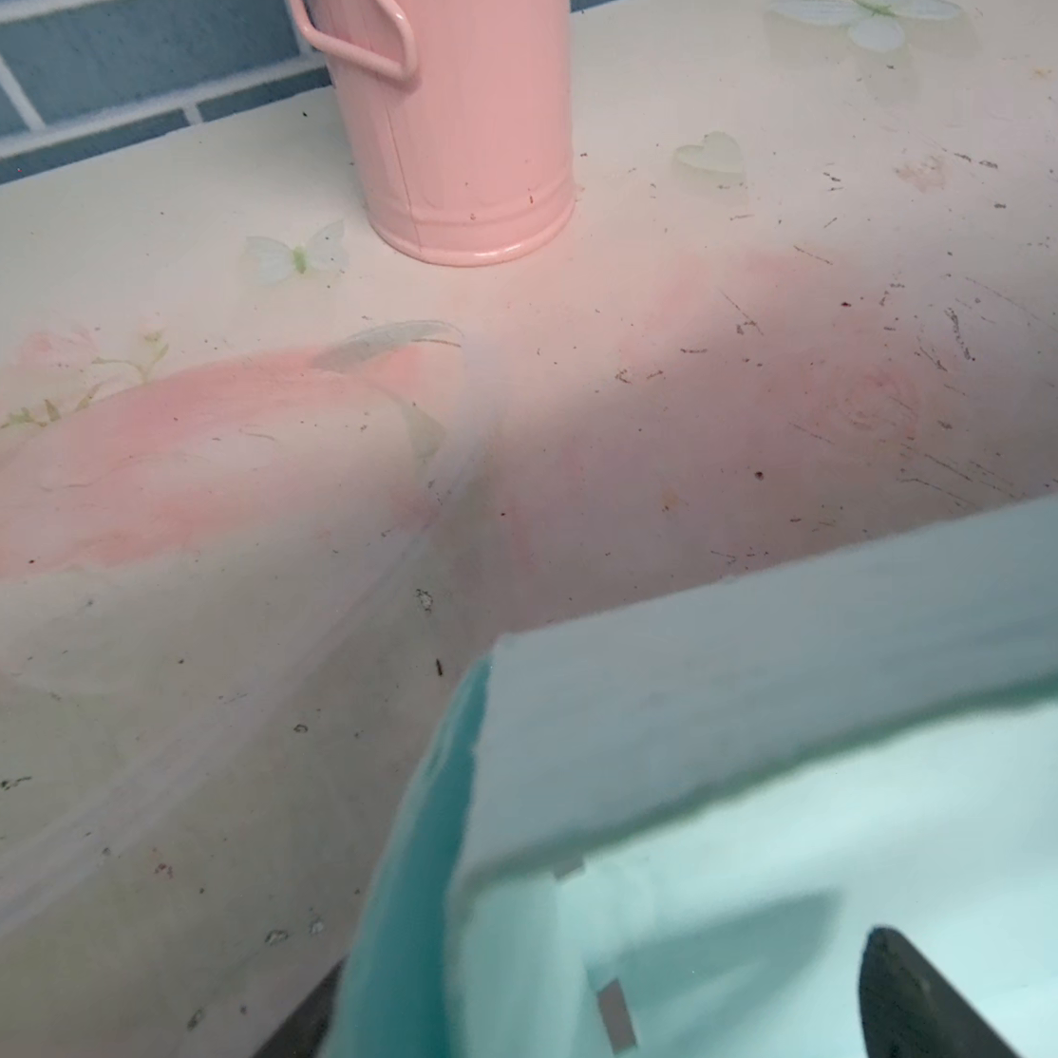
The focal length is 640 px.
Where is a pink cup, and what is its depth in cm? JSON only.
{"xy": [443, 44], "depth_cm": 20.8}
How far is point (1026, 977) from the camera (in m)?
0.146
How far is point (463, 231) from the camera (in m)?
0.260
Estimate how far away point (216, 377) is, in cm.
24.0
